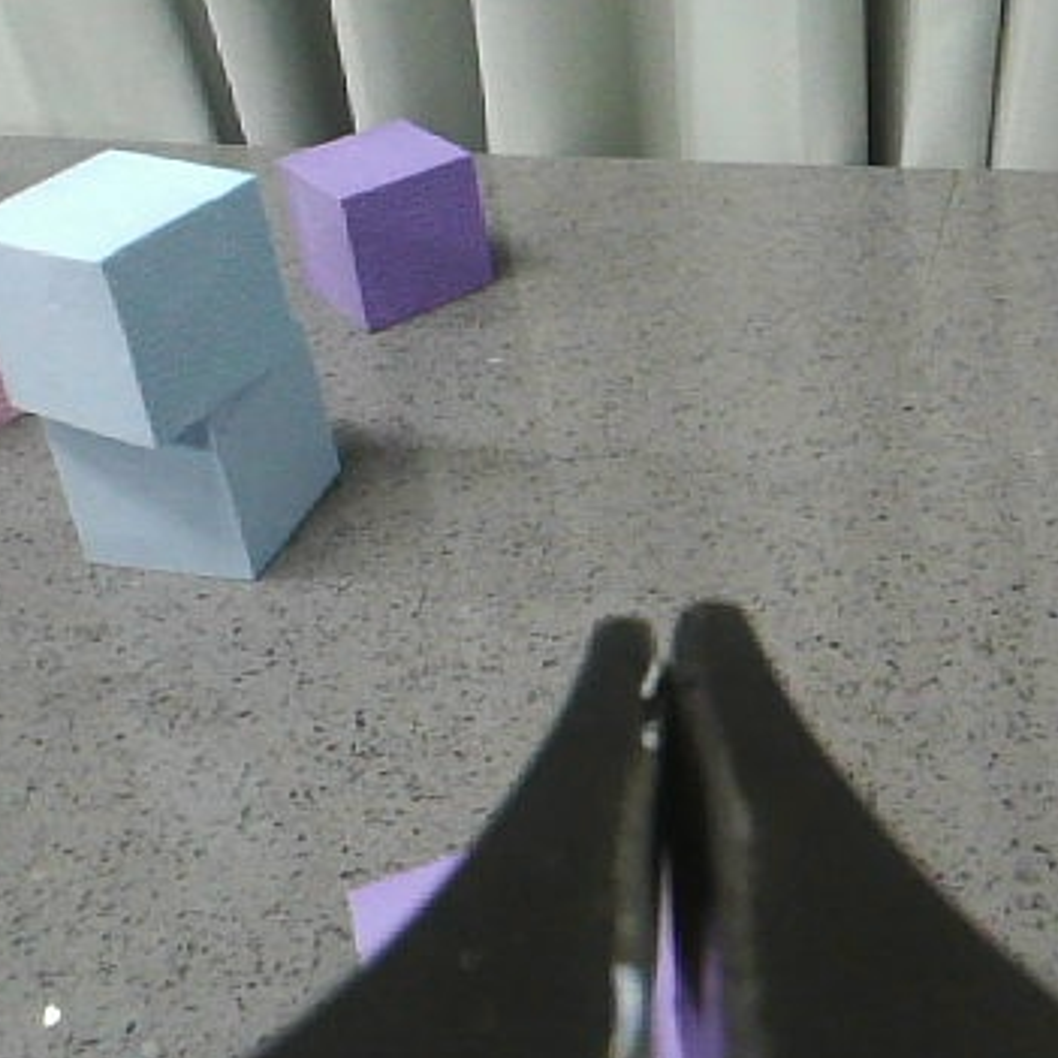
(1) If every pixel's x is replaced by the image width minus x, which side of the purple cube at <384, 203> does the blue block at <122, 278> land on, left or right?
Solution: right
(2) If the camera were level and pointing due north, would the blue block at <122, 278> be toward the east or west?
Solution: west
